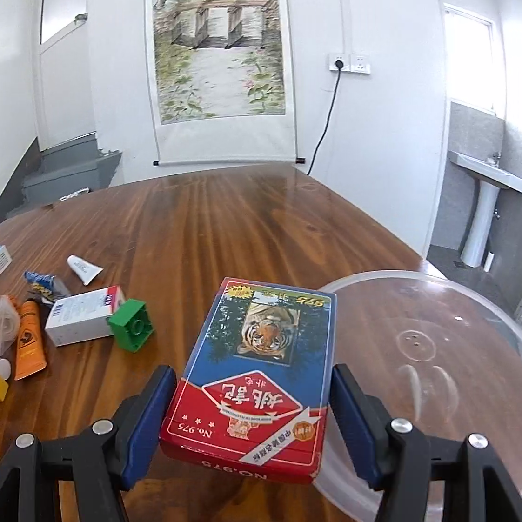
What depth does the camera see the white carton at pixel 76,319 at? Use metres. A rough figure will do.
It's about 0.22 m away.
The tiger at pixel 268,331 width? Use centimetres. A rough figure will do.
Looks like 2 cm.
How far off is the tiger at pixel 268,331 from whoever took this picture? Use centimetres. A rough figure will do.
It's roughly 12 cm from the lens.
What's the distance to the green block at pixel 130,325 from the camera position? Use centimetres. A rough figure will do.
Roughly 22 cm.
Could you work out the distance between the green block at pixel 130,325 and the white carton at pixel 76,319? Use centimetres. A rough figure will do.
Best guess: 6 cm.
